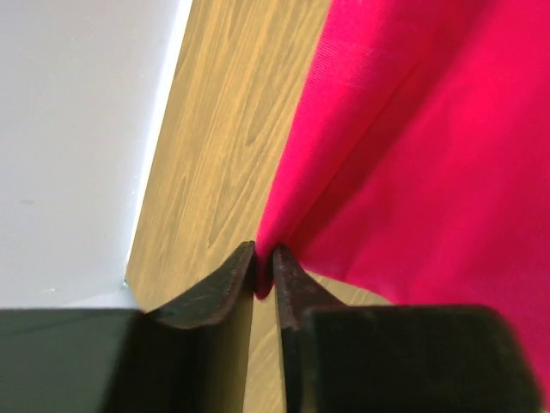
Question: How much distance separates the camera from the spot at (x=437, y=70)? Measure in m.
Answer: I'd estimate 0.158 m.

Question: Which is the more distant of the spot at (x=261, y=45) and the spot at (x=171, y=250)?
Answer: It would be the spot at (x=171, y=250).

Question: which is nearer, the spot at (x=60, y=202) or the spot at (x=357, y=398)
Answer: The spot at (x=357, y=398), I think.

Question: Between the spot at (x=172, y=203) and the spot at (x=357, y=398), what's the distance? Measure in m.
Answer: Somewhere around 0.388 m.

Question: Depth order question: does the spot at (x=172, y=203) come after the spot at (x=249, y=16) going away from the camera? Write 1 for yes and 0 for no.
Answer: 1

Question: Estimate, in the real 3D scene, the distance from the spot at (x=249, y=16) to the spot at (x=171, y=250). Measure in m.
Answer: About 0.273 m, straight-line.

